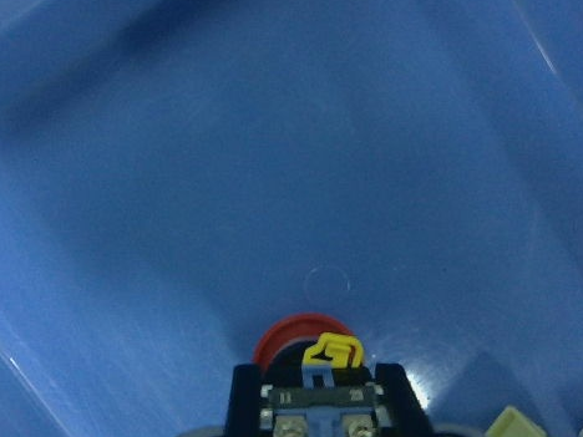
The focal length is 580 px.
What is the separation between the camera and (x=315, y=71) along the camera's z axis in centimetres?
18.7

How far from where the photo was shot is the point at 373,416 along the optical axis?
131mm

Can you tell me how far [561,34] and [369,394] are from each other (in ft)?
0.429

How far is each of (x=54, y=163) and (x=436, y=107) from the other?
127 mm

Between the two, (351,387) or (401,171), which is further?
(401,171)

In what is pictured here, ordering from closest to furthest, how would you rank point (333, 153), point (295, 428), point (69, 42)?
point (295, 428), point (69, 42), point (333, 153)

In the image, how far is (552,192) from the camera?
7.83 inches

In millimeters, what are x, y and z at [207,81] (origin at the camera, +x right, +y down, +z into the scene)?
(-27, -45, 186)

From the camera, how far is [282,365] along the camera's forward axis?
0.174 meters

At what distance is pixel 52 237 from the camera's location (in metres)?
0.190

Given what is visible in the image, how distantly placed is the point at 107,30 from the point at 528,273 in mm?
161

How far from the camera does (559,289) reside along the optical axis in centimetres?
20.5

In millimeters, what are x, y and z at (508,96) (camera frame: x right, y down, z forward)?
(72, -41, 192)

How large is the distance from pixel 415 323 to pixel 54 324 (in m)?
0.124

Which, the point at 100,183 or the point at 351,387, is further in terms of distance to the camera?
the point at 100,183

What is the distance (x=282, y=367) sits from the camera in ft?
0.532

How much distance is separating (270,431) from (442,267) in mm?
100

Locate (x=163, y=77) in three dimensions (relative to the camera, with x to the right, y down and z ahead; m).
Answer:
(-0.042, -0.046, 0.185)

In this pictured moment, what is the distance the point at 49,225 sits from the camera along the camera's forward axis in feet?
0.622

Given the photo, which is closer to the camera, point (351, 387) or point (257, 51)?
point (351, 387)

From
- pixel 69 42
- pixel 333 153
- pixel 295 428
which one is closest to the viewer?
pixel 295 428

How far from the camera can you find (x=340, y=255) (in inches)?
7.83

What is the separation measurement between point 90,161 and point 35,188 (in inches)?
0.80
